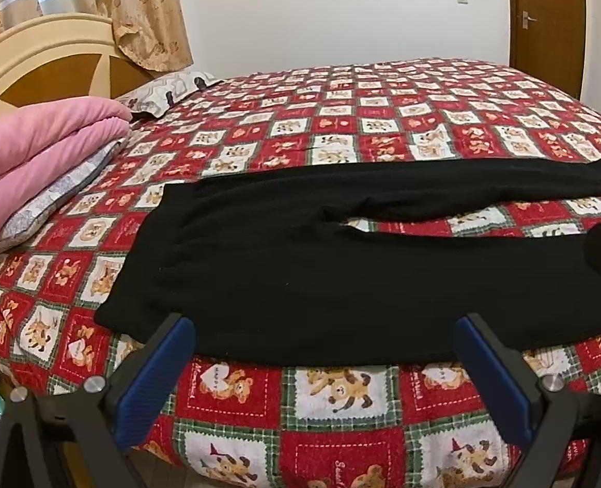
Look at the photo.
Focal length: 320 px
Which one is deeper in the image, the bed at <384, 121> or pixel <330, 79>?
pixel <330, 79>

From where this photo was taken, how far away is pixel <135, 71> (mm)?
1237 mm

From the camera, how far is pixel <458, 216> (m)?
0.357 m

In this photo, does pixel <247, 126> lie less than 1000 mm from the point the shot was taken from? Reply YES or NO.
YES

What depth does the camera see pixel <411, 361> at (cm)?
22.7 cm

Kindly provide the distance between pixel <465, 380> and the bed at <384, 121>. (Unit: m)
0.583 m

